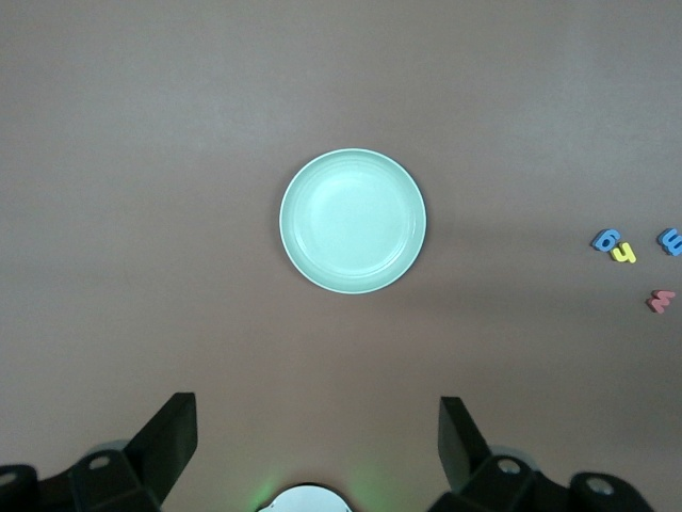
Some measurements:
Query: Which way must you shift to be aligned with the green plate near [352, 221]: left or right?
Result: right
Query: How far must the end effector move forward until its tips are level with the green plate? Round it.
Result: 43 cm
Query: Is moving up or moving down in the wrist cam view what aims the gripper at the green plate?
Result: up
